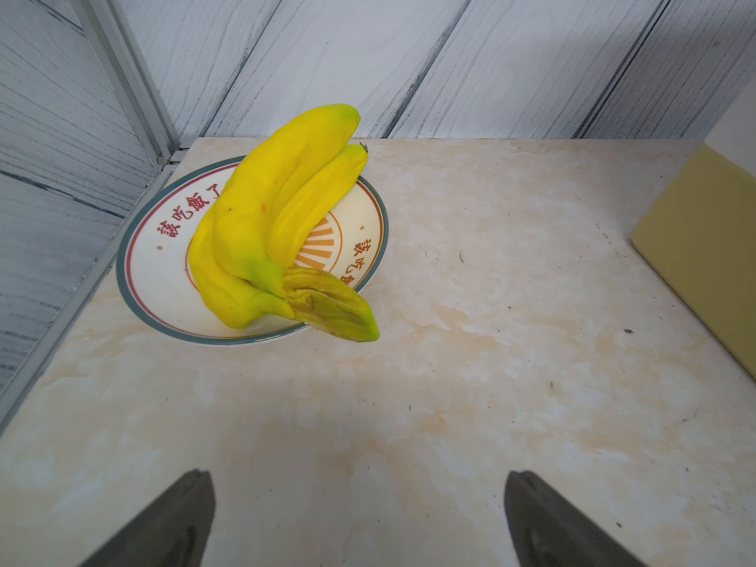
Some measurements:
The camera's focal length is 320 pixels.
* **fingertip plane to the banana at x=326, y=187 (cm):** 19.1
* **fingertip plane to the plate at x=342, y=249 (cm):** 17.5
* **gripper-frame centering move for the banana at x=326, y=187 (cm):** 1.7 to the left, 5.0 up
